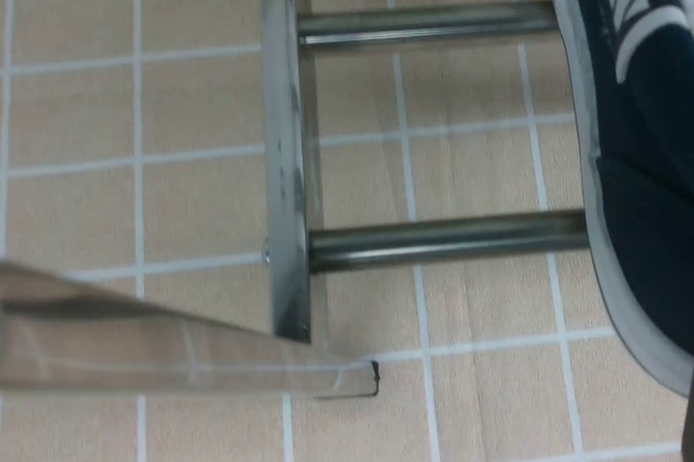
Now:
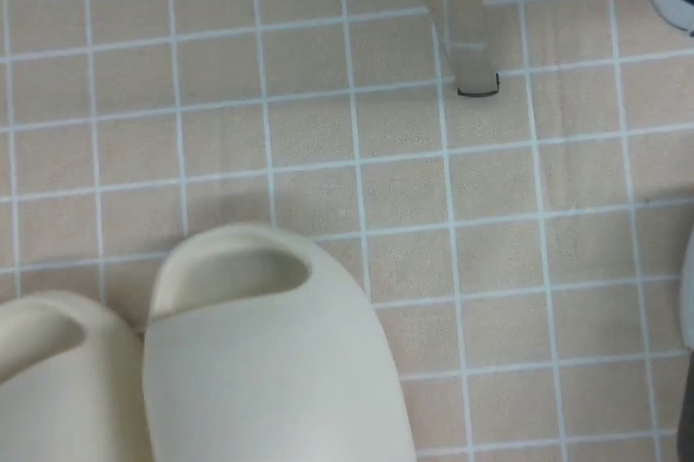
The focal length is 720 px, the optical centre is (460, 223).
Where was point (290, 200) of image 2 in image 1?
out of view
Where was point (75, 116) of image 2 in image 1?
out of view
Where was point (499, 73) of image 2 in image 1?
[378, 359]
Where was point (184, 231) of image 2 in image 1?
out of view
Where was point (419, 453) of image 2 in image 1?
out of view
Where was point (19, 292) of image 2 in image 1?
out of view
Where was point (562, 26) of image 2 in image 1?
[478, 283]
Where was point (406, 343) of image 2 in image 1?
out of view
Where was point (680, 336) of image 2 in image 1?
out of view
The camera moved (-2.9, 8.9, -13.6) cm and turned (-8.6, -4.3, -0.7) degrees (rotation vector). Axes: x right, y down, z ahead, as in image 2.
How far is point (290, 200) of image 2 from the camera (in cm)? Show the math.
Match in image 1: out of view, so can't triangulate
Estimated depth ≈ 39.0 cm
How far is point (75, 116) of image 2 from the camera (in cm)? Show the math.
Match in image 1: out of view, so can't triangulate
Estimated depth ≈ 40.4 cm
